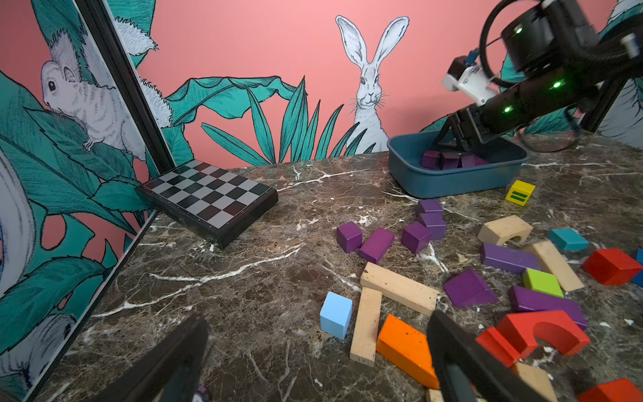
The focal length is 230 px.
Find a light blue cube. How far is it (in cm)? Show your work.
Pixel: (336, 313)
Edge pixels: (321, 309), (349, 320)
Size in pixels = √((349 − 321)² + (320 − 309)²) = 30 px
Actual size ≈ 3.2 cm
Depth = focal length × actual size ÷ size in pixels = 230 × 3.2 ÷ 30 = 24.5 cm
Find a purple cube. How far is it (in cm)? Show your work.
Pixel: (349, 233)
Edge pixels: (342, 225), (357, 248)
Size in pixels = √((357 − 342)² + (248 − 225)²) = 27 px
Actual size ≈ 4.0 cm
Depth = focal length × actual size ÷ size in pixels = 230 × 4.0 ÷ 27 = 34.1 cm
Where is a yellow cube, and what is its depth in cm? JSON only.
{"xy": [521, 190], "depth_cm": 39.7}
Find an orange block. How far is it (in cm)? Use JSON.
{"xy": [403, 345], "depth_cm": 21.6}
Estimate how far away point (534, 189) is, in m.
0.440
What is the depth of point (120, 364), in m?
0.243
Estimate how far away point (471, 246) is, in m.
0.341
